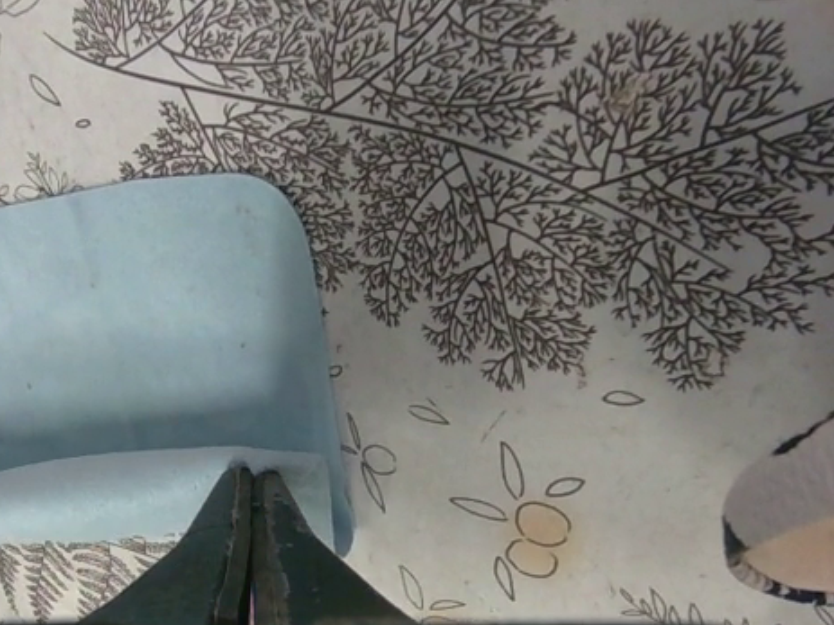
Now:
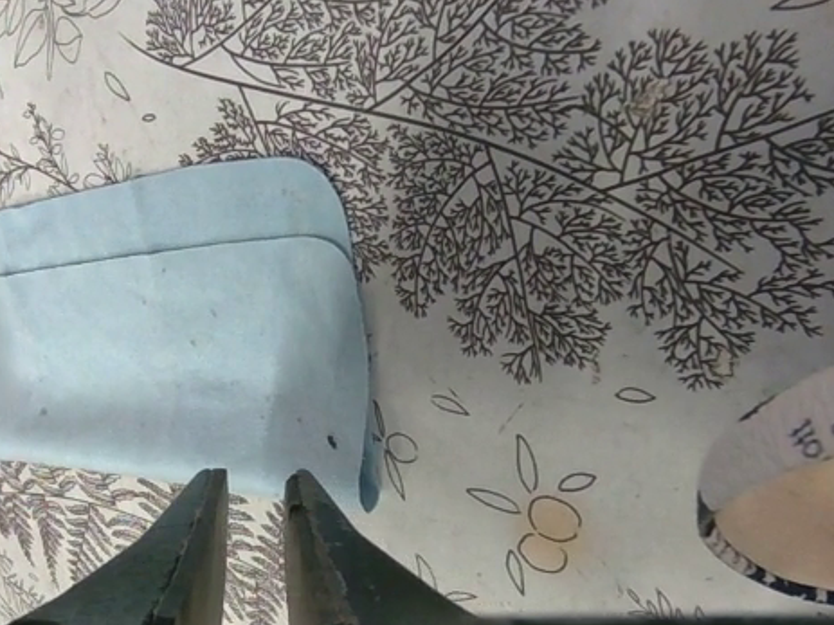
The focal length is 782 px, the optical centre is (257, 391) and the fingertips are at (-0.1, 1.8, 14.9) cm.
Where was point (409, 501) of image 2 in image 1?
[390, 513]
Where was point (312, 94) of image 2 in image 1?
[263, 95]
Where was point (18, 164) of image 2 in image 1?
out of view
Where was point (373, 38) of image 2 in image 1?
[328, 34]
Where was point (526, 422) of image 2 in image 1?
[510, 429]
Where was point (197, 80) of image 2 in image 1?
[134, 82]
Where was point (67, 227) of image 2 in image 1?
out of view
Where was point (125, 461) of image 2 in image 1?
[83, 487]
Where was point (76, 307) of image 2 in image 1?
[16, 328]
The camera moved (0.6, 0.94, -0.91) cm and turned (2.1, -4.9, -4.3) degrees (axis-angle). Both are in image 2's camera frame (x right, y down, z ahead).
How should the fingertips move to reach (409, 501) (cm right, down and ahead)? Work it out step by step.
Same point in image 1: (390, 513)
Lens distortion: small
Corrected for the turn = (390, 513) rotated by (-2.1, 4.9, 4.3) degrees = (450, 557)
Disparity in y = 557 - 501 = 56 px
Pixels from centre = 557 - 391 = 166 px
Depth = (focal length × move down - pixels from centre × move ahead) / disparity = (782 × 0.94 - 166 × (-0.91)) / 56 = (735.08 - (-151.06)) / 56 = 886.14 / 56 = 15.8 cm
Right of the camera = (x - centre x) × depth / focal length = (409 - 257) × 15.8 / 782 = 3.1 cm
Down from the camera = (y - centre y) × depth / focal length = (501 - 391) × 15.8 / 782 = 2.2 cm
Offset = (right, down, depth) - fingertips = (3.1, 2.2, 15.8) - (-0.1, 1.8, 14.9) = (3.2, 0.4, 0.9) cm
Is that point where the fingertips would close? maybe
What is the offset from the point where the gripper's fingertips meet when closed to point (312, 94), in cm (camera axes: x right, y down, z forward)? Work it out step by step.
Same point in image 1: (263, 95)
Lens distortion: small
Corrected for the turn = (263, 95) rotated by (-2.1, 4.9, 4.3) degrees = (351, 130)
Disparity in x = 351 - 312 = 39 px
Pixels from centre = 351 - 257 = 94 px
Depth = (focal length × move right - pixels from centre × move ahead) / disparity = (782 × 0.6 - 94 × (-0.91)) / 39 = (469.2 - (-85.54)) / 39 = 554.74 / 39 = 14.2 cm
Right of the camera = (x - centre x) × depth / focal length = (312 - 257) × 14.2 / 782 = 1.0 cm
Down from the camera = (y - centre y) × depth / focal length = (94 - 391) × 14.2 / 782 = -5.4 cm
Offset = (right, down, depth) - fingertips = (1.0, -5.4, 14.2) - (-0.1, 1.8, 14.9) = (1.1, -7.2, -0.7) cm
Is that point where the fingertips would close? no
